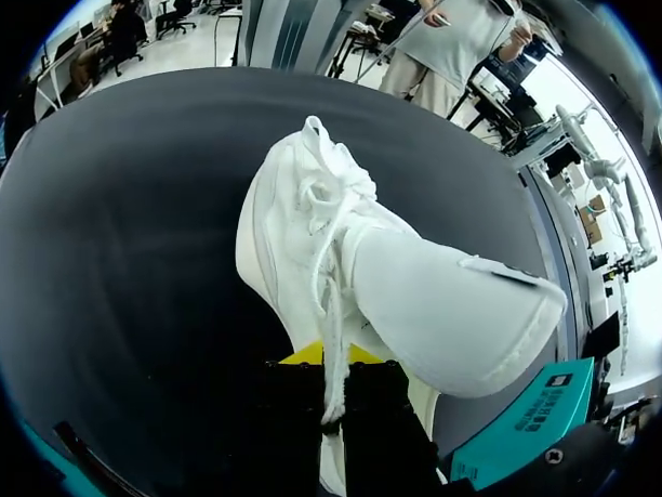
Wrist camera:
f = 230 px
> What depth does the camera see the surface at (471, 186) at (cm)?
I'd estimate 38.1 cm.
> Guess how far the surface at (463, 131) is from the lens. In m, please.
Estimated at 0.497 m.
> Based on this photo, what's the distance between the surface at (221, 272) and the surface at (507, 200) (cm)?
approx 61.7 cm
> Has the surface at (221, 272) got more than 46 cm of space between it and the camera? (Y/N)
N.
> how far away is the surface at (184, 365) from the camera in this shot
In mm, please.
Around 144 mm.
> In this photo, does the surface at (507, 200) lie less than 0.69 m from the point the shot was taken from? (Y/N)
Y.
